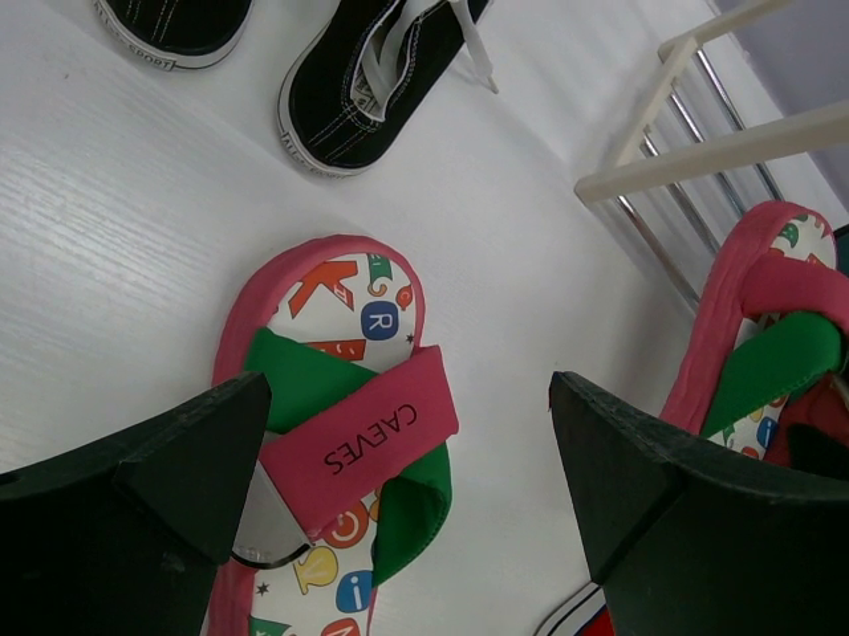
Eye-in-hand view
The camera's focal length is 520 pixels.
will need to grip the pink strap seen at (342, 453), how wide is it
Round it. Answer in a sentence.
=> It's about 0.04 m across.
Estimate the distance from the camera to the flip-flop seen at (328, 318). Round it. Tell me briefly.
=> Around 0.26 m.
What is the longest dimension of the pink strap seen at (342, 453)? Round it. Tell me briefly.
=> Estimated 0.09 m.
